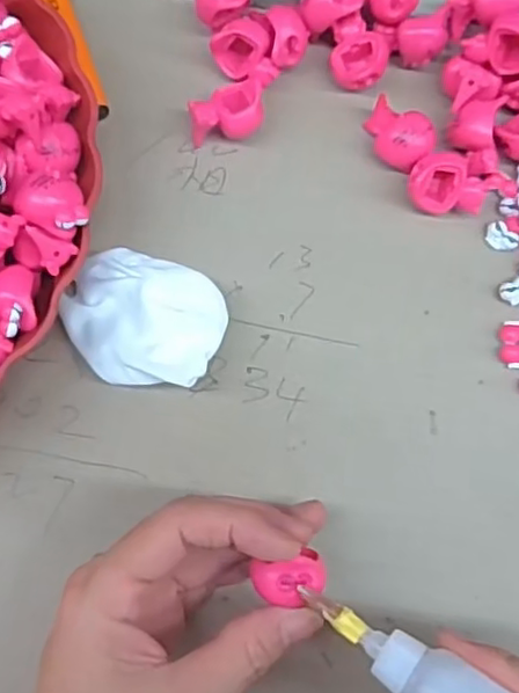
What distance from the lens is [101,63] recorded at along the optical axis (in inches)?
13.31

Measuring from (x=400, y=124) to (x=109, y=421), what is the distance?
0.180 m

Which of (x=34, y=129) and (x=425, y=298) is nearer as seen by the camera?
(x=34, y=129)

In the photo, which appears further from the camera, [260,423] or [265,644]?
[260,423]

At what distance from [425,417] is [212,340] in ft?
0.324

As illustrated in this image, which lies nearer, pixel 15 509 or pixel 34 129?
pixel 34 129

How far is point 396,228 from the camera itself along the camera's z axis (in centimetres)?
33.3

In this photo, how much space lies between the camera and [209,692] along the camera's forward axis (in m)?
0.236

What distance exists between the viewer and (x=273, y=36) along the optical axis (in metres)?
0.320

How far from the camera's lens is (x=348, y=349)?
0.323 meters

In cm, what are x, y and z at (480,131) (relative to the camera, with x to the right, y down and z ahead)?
(9.5, -9.3, 32.3)

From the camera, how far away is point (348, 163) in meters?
0.337

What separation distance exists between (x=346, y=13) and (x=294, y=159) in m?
0.066

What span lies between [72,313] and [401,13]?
0.194 m

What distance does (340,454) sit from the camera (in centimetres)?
31.5

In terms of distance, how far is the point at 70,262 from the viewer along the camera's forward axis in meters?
0.277

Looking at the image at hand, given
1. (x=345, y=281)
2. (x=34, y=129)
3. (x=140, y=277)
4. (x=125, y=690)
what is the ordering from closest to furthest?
(x=125, y=690)
(x=34, y=129)
(x=140, y=277)
(x=345, y=281)

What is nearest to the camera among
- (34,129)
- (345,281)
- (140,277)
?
(34,129)

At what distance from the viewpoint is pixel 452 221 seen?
13.16 inches

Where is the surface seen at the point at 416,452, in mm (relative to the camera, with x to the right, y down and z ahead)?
(66, 45, 318)

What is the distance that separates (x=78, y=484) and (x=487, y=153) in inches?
8.98

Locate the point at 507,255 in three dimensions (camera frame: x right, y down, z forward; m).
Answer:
(0.109, -0.040, 0.333)

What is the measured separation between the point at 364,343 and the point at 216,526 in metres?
0.118
